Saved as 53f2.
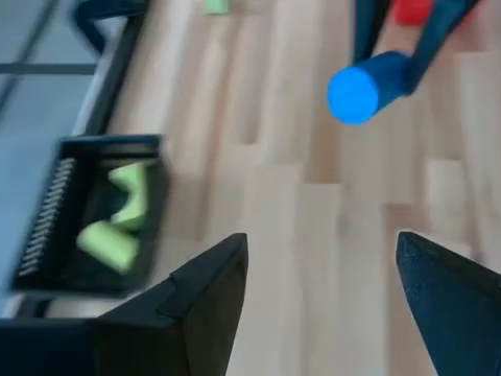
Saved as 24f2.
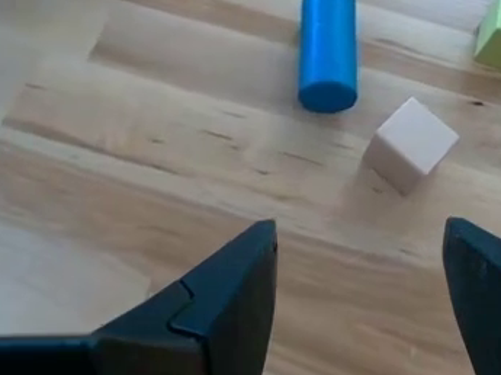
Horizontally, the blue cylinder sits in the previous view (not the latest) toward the right.
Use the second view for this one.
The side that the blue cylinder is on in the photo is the right.
